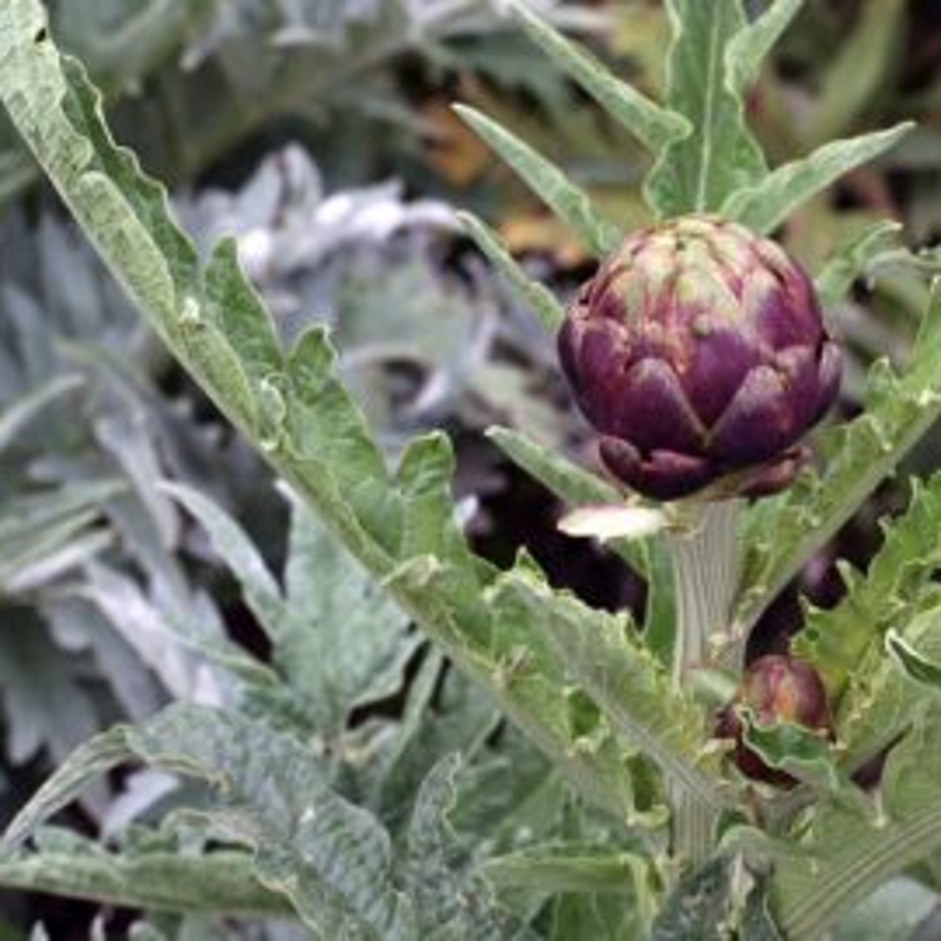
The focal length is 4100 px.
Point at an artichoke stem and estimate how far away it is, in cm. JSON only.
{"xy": [698, 632], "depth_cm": 129.5}
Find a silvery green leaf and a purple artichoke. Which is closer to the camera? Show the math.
Silvery green leaf: pixel (806, 179), depth ≈ 134.2 cm
Purple artichoke: pixel (698, 360), depth ≈ 119.5 cm
Comparison: 119.5 < 134.2
Answer: purple artichoke
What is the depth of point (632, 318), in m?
1.202
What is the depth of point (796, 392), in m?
1.214
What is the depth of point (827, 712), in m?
1.275
